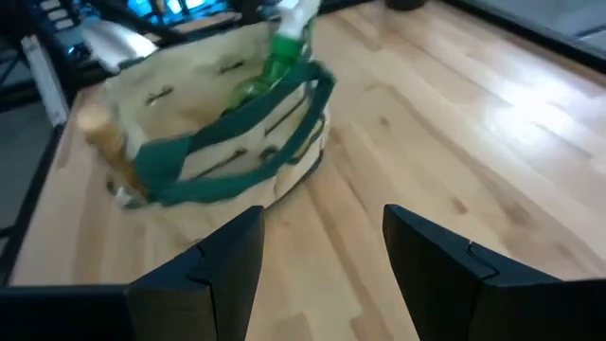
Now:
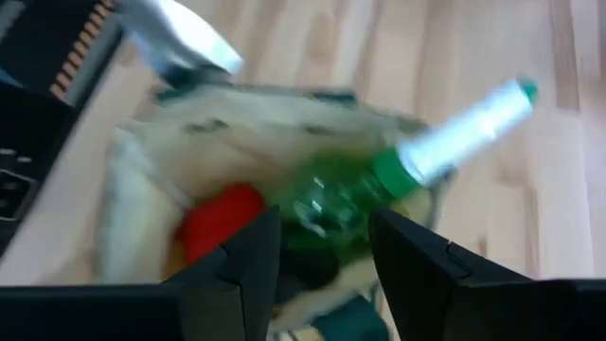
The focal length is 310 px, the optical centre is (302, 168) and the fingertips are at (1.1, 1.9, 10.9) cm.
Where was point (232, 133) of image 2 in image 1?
[177, 96]
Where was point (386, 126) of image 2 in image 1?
[266, 34]
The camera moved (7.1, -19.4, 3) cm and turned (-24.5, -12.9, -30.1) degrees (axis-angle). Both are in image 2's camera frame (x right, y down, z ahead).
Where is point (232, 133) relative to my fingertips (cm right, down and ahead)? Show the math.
In image 1: (177, 96)
Lens distortion: small
Corrected for the turn = (177, 96) rotated by (24.5, 12.9, 30.1) degrees = (330, -107)
Parallax in y = -107 - 133 = -240 px
Pixels from centre = -107 - 168 = -275 px
Depth = (focal length * move down - pixels from centre * move ahead) / parallax = (310 * (-19.4) - (-275) * 3) / (-240) = (-6014 - (-825)) / (-240) = -5189 / (-240) = 21.6 cm
Right of the camera = (x - centre x) * depth / focal length = (232 - 302) * 21.6 / 310 = -4.9 cm
Down from the camera = (y - centre y) * depth / focal length = (133 - 168) * 21.6 / 310 = -2.4 cm
From the fingertips = (right, down, depth) - fingertips = (-4.9, -2.4, 21.6) - (1.1, 1.9, 10.9) = (-6.0, -4.3, 10.7) cm
Would the fingertips close on that exact spot? no
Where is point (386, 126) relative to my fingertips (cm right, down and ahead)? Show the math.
In image 1: (266, 34)
Lens distortion: small
Corrected for the turn = (266, 34) rotated by (24.5, 12.9, 30.1) degrees = (480, -155)
Parallax in y = -155 - 126 = -281 px
Pixels from centre = -155 - 168 = -323 px
Depth = (focal length * move down - pixels from centre * move ahead) / parallax = (310 * (-19.4) - (-323) * 3) / (-281) = (-6014 - (-969)) / (-281) = -5045 / (-281) = 18.0 cm
Right of the camera = (x - centre x) * depth / focal length = (386 - 302) * 18.0 / 310 = 4.9 cm
Down from the camera = (y - centre y) * depth / focal length = (126 - 168) * 18.0 / 310 = -2.4 cm
From the fingertips = (right, down, depth) - fingertips = (4.9, -2.4, 18.0) - (1.1, 1.9, 10.9) = (3.8, -4.3, 7.1) cm
Would the fingertips close on that exact spot? no
